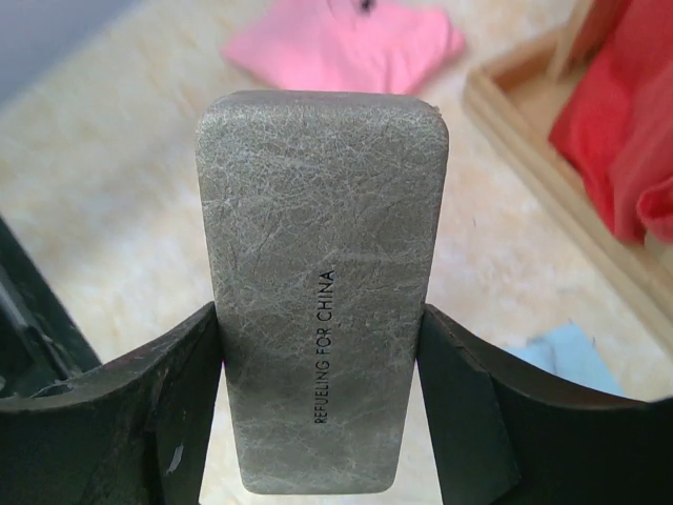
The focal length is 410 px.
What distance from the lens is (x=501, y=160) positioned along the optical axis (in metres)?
0.425

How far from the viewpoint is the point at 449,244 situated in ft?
1.319

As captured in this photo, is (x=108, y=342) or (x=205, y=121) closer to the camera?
(x=205, y=121)

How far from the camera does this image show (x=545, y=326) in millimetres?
363

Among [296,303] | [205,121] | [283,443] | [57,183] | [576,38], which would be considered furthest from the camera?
[57,183]

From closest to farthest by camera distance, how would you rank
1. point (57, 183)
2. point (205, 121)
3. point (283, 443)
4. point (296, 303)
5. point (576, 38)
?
point (205, 121) < point (296, 303) < point (283, 443) < point (576, 38) < point (57, 183)

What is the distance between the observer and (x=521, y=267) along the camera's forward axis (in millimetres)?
384

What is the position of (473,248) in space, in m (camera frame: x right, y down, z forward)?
(0.132, -0.007, 0.397)

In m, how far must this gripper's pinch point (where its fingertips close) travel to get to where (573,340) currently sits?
0.299

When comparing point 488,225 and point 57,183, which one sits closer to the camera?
point 488,225

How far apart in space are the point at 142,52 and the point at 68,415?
632mm

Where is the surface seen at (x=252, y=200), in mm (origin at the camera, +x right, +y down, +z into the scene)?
(-22, -14, 106)

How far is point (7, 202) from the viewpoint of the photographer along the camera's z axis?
50.2cm

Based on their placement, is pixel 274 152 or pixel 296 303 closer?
pixel 274 152

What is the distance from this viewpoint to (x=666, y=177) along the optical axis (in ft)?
0.783

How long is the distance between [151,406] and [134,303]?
393 millimetres

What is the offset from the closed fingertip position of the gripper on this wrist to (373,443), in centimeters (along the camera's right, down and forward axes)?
(1.7, 4.9, 0.2)

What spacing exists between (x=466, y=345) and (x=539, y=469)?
0.137 ft

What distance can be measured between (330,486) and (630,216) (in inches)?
10.91

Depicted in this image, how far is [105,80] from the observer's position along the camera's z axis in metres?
0.550

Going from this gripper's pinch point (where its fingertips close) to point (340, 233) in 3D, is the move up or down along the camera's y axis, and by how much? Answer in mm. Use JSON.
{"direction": "up", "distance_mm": 26}

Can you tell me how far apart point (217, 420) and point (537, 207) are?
1.202ft

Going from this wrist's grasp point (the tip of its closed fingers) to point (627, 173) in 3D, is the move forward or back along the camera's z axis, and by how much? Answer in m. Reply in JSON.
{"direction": "forward", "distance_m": 0.134}

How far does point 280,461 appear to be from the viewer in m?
0.153

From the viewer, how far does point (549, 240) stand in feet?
1.276

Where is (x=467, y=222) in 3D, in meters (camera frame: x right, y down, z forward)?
(0.130, -0.033, 0.407)
